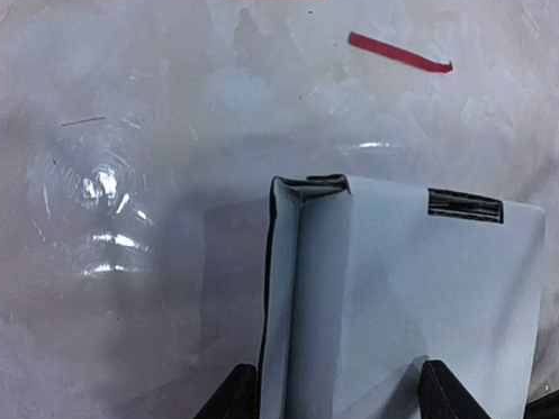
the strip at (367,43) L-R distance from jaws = Right by 0.4 inches.
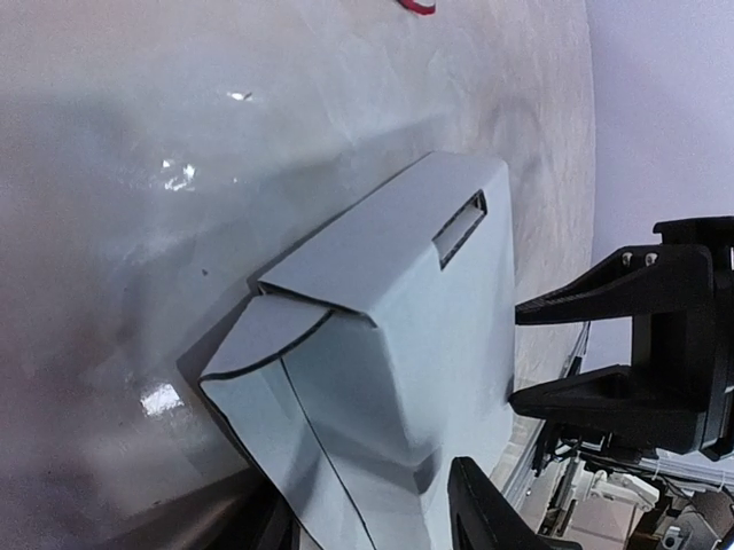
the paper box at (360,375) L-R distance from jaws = Left by 0.1 inches.
